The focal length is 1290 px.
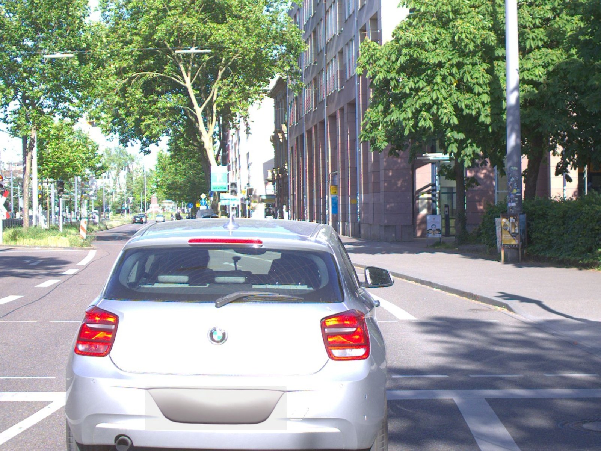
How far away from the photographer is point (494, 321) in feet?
58.3

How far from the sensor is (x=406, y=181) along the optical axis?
190ft

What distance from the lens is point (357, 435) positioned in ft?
21.1

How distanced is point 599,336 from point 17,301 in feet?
32.2

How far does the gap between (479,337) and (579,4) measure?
887 inches

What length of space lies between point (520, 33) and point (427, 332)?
745 inches

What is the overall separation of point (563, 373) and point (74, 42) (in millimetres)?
48711

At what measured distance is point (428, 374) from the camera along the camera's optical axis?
39.4 feet

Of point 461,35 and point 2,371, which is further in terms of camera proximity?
point 461,35

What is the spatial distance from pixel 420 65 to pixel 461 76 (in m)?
2.67

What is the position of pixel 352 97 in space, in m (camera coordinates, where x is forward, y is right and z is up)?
(74.11, 2.97, 7.29)

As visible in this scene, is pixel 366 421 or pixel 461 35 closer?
pixel 366 421

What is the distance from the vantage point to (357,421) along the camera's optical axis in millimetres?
6397

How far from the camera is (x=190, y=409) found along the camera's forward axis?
6.35 metres

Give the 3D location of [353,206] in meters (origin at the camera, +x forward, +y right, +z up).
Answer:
(74.85, 3.06, 1.12)

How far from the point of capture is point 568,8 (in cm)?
3606

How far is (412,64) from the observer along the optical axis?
35.9m

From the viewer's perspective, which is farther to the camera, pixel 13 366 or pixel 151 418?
pixel 13 366

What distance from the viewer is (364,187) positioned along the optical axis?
7112 cm

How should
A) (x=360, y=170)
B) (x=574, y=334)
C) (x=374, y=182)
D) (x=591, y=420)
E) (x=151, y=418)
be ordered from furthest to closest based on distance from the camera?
(x=360, y=170) → (x=374, y=182) → (x=574, y=334) → (x=591, y=420) → (x=151, y=418)

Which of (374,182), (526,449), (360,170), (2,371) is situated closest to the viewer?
(526,449)

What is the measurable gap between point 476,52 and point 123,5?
147 feet

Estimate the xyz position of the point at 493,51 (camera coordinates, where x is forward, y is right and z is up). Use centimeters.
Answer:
(3531, 527, 474)
